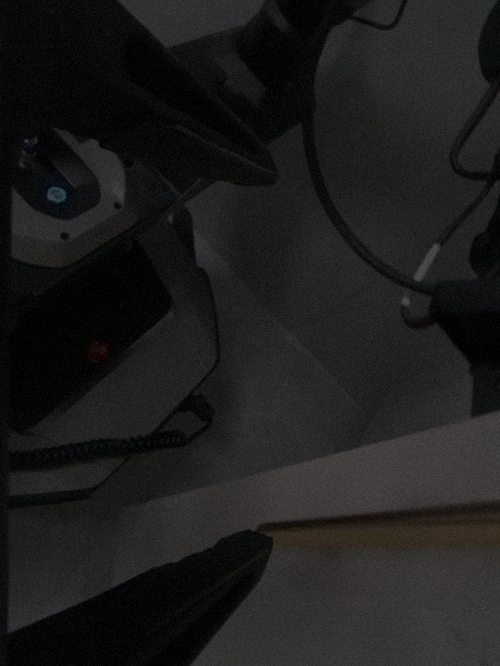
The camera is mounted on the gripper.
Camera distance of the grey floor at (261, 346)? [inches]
37.6 in.

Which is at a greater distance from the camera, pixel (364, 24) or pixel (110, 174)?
Pixel (364, 24).

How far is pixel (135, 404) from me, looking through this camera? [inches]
28.5 in.

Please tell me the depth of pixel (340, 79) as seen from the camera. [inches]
26.3 in.

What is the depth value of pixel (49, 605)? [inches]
24.4 in.

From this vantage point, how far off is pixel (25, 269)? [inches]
19.1 in.

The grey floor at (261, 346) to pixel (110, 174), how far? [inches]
20.8 in.

